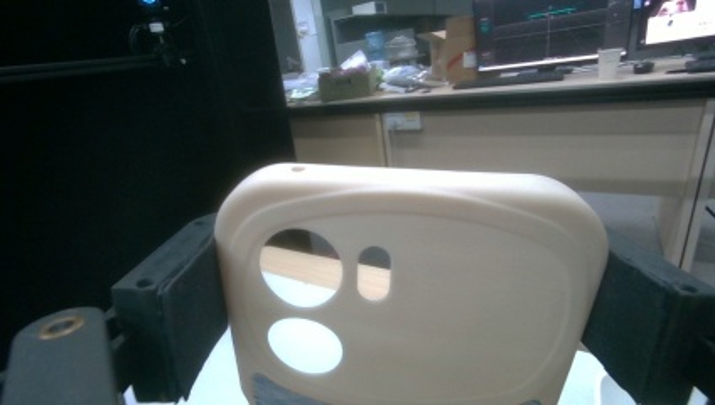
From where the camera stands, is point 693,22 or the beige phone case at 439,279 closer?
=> The beige phone case at 439,279.
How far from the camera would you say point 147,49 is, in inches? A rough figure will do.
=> 50 in.
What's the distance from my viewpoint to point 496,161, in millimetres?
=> 1570 mm.
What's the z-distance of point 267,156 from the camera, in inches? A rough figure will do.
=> 59 in.
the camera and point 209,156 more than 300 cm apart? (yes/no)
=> No.
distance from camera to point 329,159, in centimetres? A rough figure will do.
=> 200 cm.
